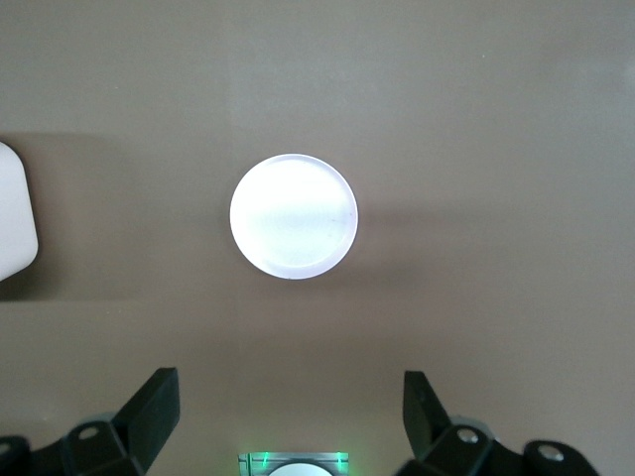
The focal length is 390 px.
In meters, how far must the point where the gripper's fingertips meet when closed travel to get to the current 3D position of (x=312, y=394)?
0.525

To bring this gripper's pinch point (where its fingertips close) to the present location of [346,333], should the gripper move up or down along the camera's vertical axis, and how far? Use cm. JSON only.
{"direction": "down", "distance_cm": 9.2}

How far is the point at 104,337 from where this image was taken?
24.69 inches

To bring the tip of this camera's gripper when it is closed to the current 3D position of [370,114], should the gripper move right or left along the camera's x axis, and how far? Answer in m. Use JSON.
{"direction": "right", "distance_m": 0.082}

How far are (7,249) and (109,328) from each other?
0.190m

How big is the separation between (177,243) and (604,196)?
2.112 ft

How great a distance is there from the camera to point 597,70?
0.520 metres

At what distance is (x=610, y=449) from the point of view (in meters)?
0.672

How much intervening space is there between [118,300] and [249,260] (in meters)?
0.232

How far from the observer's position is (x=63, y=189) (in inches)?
22.35

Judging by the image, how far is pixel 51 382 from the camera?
648 millimetres

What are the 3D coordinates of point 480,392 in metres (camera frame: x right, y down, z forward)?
(0.272, 0.258, 0.646)

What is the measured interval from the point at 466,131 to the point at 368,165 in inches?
5.74

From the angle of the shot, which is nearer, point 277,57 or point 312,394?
point 277,57

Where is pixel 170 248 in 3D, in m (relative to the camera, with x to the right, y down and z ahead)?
(-0.230, 0.013, 0.588)

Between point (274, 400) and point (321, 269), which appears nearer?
point (321, 269)

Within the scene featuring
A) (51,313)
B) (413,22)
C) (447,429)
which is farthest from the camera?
(51,313)

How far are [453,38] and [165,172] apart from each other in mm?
444

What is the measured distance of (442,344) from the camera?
0.624 metres

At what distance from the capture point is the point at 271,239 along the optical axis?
57.8cm

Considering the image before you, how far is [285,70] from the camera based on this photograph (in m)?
0.524

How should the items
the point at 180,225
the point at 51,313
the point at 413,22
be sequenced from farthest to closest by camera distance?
the point at 51,313 > the point at 180,225 > the point at 413,22

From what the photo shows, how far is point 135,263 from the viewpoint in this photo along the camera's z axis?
59.5 cm

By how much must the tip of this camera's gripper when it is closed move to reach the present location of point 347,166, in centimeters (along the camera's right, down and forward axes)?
(5.1, -16.6, 39.1)

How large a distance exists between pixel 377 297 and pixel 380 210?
139mm

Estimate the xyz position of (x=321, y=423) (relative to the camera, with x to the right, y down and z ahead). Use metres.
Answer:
(0.003, 0.320, 0.664)

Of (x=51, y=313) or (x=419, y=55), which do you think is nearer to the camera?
(x=419, y=55)
